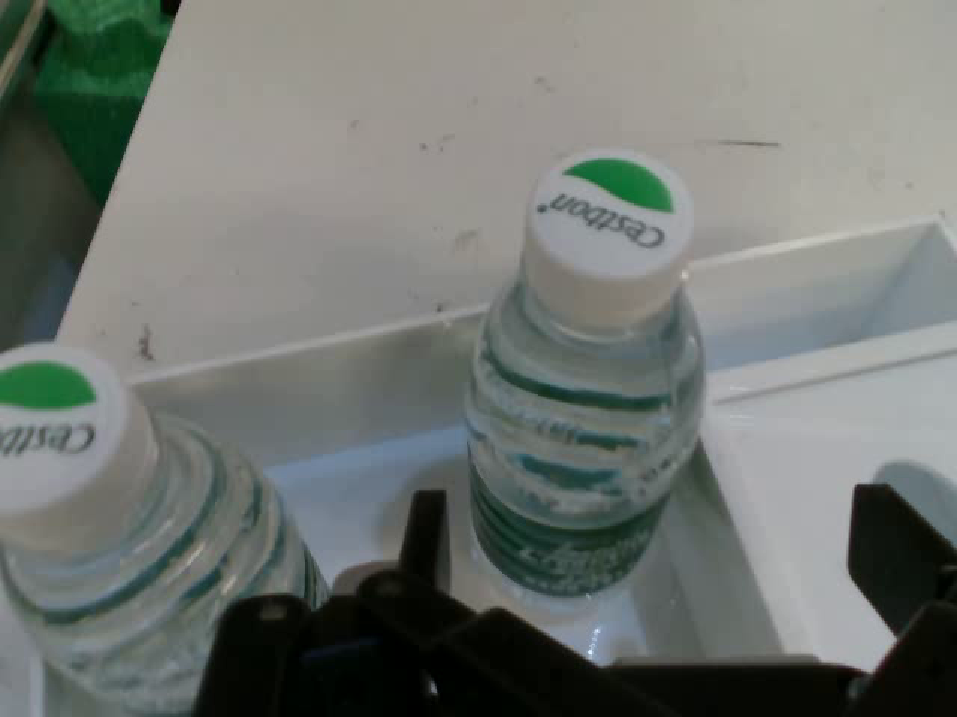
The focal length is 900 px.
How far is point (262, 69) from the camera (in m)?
0.470
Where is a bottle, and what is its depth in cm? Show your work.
Position in the image: (586, 392)
Endpoints: (471, 373), (703, 373)
Size in the image = 703 - 471 = 232 px
Actual size ≈ 5.6 cm
Distance from the camera = focal length * actual size / size in the image = 900 * 5.6 / 232 = 21.7 cm
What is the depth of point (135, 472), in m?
0.155
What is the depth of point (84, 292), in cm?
39.7
